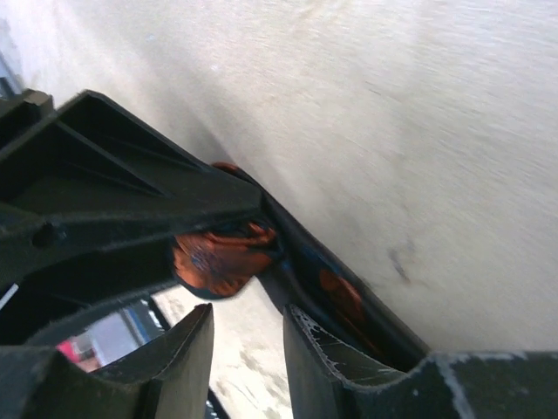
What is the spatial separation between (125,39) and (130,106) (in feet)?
0.133

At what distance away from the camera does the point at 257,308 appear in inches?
8.05

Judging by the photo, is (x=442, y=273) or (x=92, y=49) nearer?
(x=442, y=273)

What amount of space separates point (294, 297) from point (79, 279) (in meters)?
0.088

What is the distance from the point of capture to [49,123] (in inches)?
4.79

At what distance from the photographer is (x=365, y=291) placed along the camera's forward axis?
136 millimetres

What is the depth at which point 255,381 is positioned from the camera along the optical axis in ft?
0.795

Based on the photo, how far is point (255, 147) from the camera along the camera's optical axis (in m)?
0.155

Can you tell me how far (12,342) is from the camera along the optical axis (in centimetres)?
12.4

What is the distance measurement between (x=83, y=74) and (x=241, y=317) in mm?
211

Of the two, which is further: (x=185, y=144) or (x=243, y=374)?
(x=243, y=374)

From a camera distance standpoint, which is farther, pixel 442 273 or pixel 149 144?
pixel 149 144

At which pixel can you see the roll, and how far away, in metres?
(224, 257), 0.145 metres

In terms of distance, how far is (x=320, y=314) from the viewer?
15.1 cm

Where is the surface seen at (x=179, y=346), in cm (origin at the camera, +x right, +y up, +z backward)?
(-2.5, -3.4, -9.2)

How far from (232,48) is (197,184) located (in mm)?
53

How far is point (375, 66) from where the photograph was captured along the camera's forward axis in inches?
4.11

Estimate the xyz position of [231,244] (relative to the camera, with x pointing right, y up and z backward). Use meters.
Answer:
(-0.018, -0.014, -0.144)
